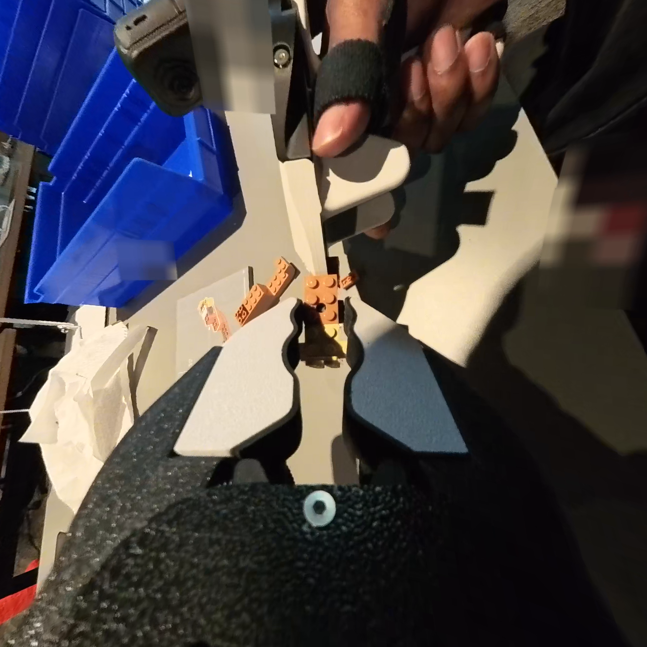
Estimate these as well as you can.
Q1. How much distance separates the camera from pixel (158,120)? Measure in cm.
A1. Roughly 37.1 centimetres.

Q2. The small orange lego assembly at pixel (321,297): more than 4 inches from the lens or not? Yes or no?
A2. yes

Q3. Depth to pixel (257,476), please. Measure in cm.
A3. Looks like 5.7 centimetres.

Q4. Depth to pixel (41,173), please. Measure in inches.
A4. 63.7 inches, roughly.

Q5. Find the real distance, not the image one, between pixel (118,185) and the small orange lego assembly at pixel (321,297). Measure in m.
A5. Best guess: 0.235 metres.

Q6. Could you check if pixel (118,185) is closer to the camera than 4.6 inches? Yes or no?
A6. no

